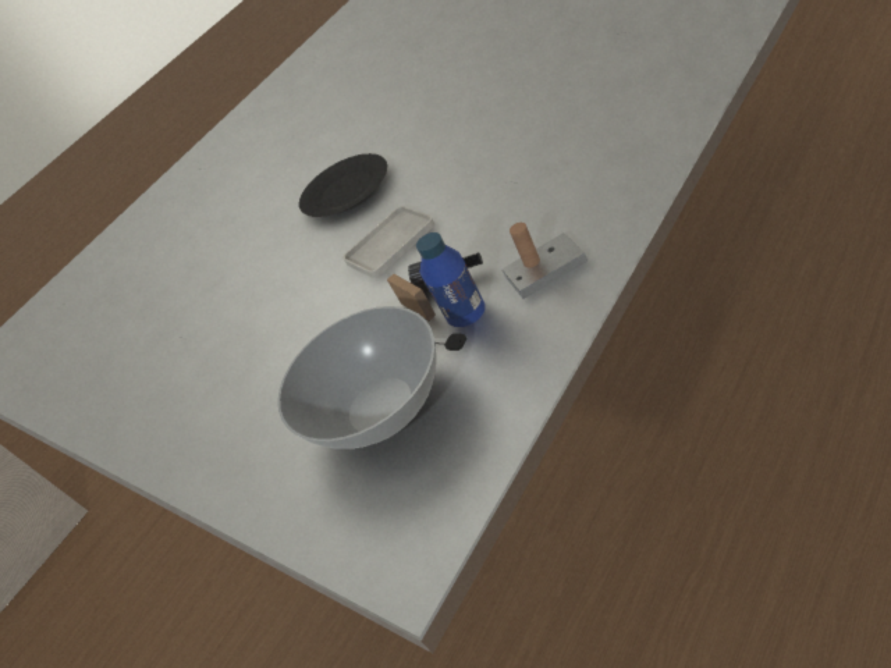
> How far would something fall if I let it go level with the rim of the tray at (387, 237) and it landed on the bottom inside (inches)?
0.3
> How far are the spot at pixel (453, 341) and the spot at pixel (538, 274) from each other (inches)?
4.9
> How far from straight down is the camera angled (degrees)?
50
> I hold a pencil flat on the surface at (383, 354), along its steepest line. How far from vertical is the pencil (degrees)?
45
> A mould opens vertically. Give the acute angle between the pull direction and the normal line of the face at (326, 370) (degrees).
56
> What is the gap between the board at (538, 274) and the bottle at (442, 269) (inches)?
1.5
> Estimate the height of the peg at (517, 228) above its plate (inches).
2.1
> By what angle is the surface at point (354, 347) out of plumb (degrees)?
33
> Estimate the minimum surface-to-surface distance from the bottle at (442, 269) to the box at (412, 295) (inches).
0.5
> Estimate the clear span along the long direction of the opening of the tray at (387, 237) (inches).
4.5
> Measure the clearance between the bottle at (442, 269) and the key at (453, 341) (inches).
0.5
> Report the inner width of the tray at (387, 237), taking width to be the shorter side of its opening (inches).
3.0
